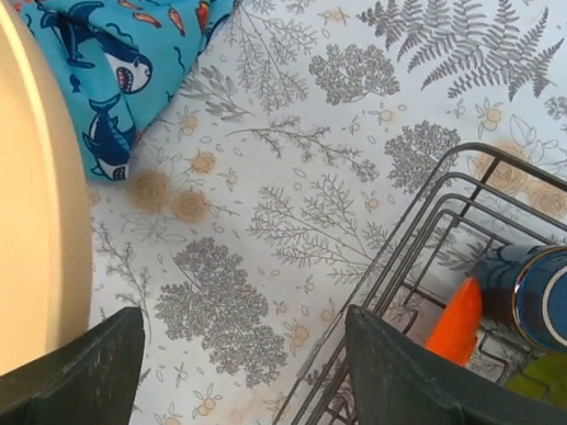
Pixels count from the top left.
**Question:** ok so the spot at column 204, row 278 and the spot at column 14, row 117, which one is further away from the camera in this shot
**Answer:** The spot at column 204, row 278

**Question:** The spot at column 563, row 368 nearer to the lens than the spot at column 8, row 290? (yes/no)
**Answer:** No

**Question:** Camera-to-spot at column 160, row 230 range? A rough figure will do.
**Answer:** ~42 centimetres

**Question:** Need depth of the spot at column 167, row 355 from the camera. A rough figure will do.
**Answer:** ~41 centimetres

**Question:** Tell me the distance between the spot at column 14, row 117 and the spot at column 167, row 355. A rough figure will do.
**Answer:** ~29 centimetres

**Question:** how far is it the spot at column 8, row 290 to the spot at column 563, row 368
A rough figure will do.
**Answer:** ~31 centimetres

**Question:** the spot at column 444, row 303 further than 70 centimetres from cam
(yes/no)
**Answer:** No

